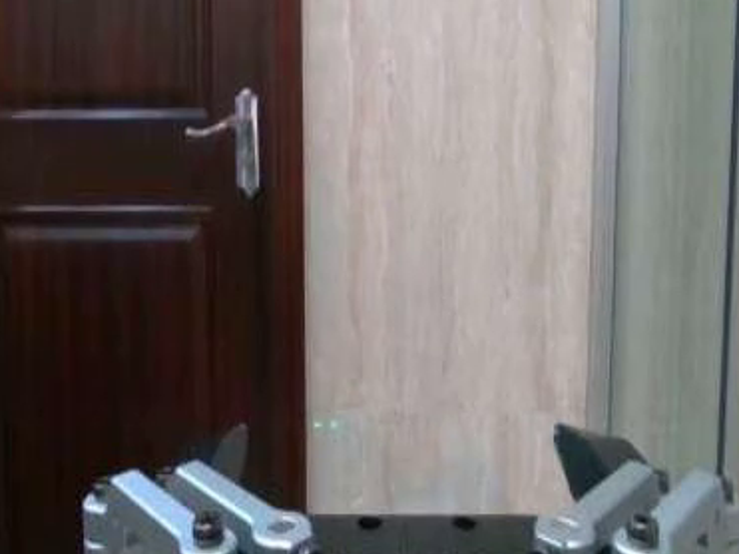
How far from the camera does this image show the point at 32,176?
123.4cm

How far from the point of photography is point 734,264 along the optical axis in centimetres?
75.3

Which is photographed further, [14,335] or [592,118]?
[14,335]

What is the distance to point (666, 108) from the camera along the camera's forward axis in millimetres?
944

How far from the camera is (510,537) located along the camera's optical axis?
0.488 feet

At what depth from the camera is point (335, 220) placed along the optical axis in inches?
45.08

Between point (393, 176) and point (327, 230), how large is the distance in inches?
5.42

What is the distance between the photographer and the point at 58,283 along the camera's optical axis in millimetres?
1257

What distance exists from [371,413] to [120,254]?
541 mm

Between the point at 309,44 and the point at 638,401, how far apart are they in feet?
2.311

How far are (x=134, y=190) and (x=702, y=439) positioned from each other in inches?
39.91

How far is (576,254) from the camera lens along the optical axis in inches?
45.42

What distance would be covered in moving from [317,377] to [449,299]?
0.260 metres

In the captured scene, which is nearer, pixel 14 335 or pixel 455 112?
pixel 455 112

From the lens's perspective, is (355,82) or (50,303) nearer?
(355,82)

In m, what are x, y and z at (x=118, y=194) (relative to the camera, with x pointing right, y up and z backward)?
(-0.487, 0.122, -1.239)

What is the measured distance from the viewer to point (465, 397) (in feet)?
3.868

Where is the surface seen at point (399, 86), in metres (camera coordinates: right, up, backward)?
(0.053, 0.254, -1.122)

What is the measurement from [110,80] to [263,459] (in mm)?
614

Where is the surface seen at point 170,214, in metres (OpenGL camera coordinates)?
(-0.386, 0.094, -1.242)

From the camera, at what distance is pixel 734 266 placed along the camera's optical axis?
75.3cm
